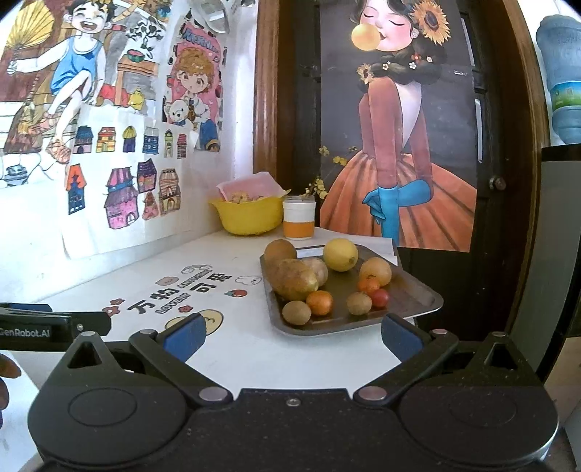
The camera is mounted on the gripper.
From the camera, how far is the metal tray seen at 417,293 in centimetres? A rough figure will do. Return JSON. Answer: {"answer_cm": 33}
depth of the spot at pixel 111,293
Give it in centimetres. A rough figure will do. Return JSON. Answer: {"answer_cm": 34}
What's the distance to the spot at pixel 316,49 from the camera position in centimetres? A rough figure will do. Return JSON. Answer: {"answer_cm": 86}
